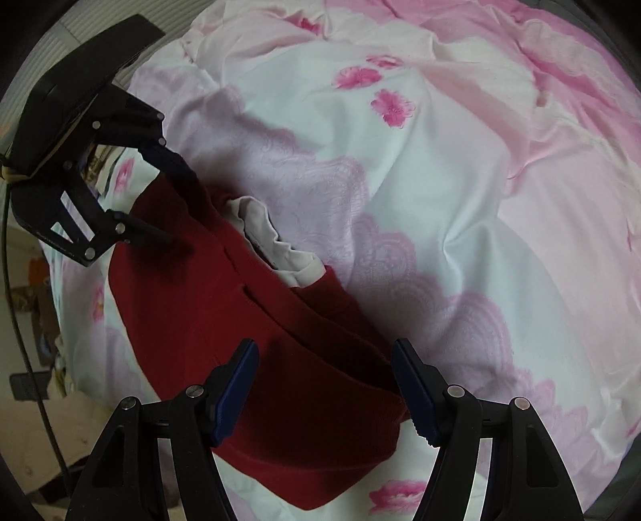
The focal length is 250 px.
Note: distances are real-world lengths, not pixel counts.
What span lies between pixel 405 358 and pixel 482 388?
0.252ft

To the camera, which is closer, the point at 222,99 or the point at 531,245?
the point at 531,245

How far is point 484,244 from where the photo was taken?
0.408 feet

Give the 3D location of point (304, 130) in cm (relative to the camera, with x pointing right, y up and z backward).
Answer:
(-1.6, 11.3, -16.9)

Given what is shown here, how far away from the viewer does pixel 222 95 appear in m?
0.17

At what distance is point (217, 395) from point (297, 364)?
7.7 cm

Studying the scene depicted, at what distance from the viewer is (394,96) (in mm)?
151

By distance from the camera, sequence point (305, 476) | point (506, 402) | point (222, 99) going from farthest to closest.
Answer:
point (222, 99) > point (305, 476) > point (506, 402)

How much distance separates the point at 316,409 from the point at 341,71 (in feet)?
0.88

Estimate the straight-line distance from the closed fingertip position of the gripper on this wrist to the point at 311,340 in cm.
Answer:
2.4

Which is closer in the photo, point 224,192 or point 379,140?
point 379,140

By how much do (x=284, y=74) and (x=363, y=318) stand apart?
0.23 m

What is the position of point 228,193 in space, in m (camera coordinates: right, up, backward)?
(-0.088, 0.074, -0.204)

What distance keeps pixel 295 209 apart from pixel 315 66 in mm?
145

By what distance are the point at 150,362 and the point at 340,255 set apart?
7.82 inches

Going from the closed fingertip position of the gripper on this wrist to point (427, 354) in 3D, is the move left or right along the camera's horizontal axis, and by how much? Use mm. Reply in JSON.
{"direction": "right", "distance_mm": 65}

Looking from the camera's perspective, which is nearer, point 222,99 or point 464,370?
point 464,370

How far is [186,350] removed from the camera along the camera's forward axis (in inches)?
6.60

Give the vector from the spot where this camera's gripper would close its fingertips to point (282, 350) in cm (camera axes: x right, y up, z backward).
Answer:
(-2.8, -1.0, -1.9)

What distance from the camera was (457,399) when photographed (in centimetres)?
6.8

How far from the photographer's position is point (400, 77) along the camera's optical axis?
0.511ft

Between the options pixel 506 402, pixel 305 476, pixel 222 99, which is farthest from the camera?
pixel 222 99

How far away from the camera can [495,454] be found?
5.5 cm

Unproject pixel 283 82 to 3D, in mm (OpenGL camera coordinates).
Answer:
(-38, 174, -171)

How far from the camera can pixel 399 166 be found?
0.486ft

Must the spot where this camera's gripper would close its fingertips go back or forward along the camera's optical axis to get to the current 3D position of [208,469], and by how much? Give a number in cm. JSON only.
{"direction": "back", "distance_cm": 8.7}

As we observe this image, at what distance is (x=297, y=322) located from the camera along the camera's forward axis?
0.15 meters
